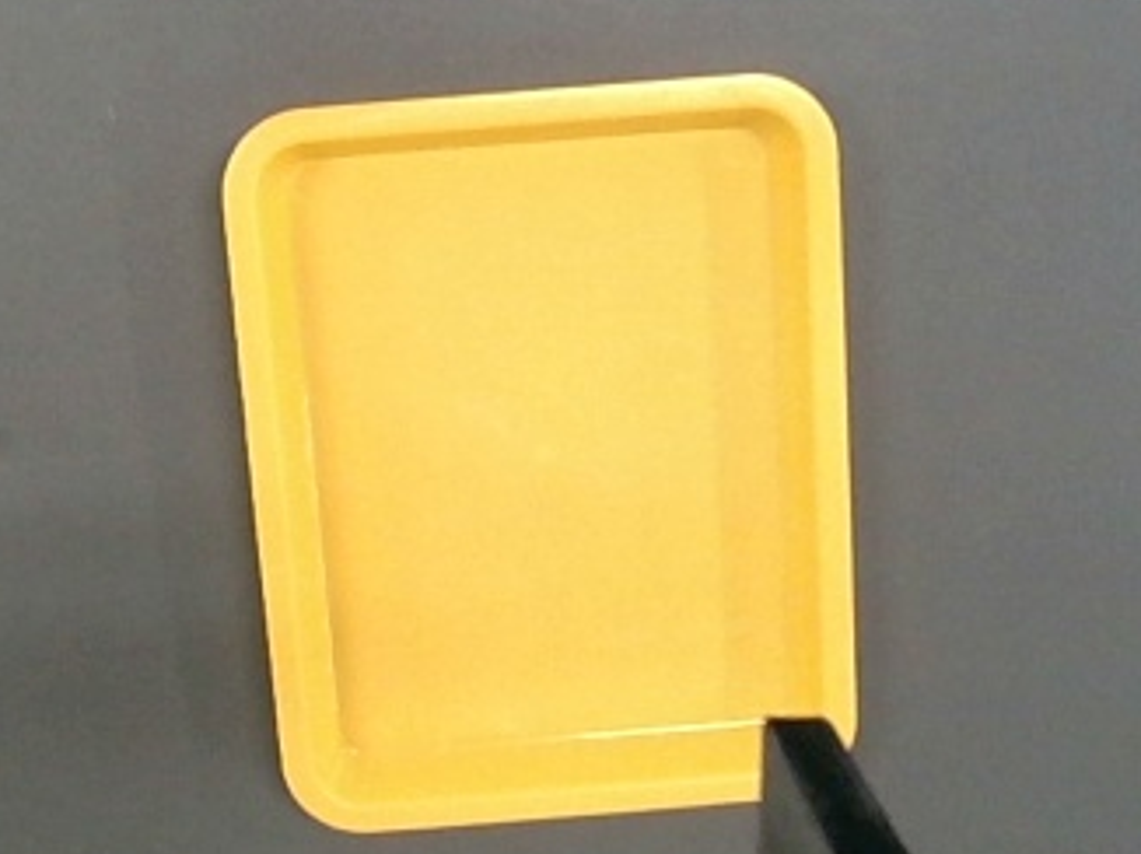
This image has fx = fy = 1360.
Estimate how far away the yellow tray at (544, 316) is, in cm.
62.7
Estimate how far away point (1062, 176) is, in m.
0.613
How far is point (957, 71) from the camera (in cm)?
60.6
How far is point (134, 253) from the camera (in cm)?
61.9
